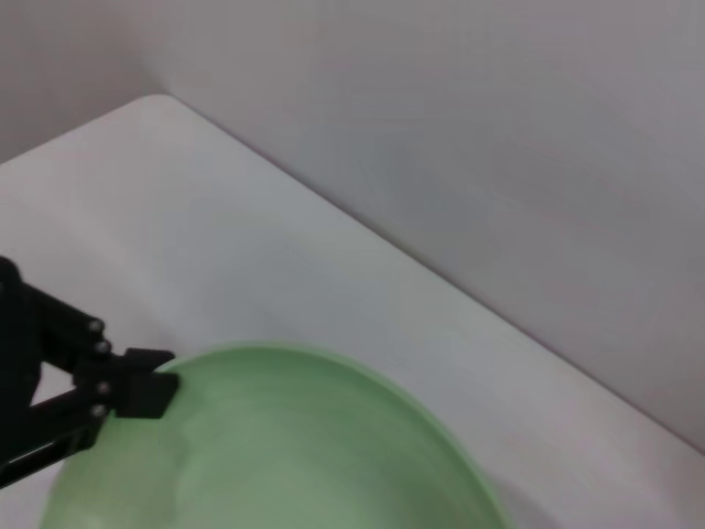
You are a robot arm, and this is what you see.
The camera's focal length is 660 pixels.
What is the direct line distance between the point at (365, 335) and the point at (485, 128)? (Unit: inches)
7.1
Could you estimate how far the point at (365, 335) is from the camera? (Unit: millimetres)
505
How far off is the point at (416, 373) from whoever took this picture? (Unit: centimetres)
48.9
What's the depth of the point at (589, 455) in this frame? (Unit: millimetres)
455
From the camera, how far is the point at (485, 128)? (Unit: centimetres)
42.1
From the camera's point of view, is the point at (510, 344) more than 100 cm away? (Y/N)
N.
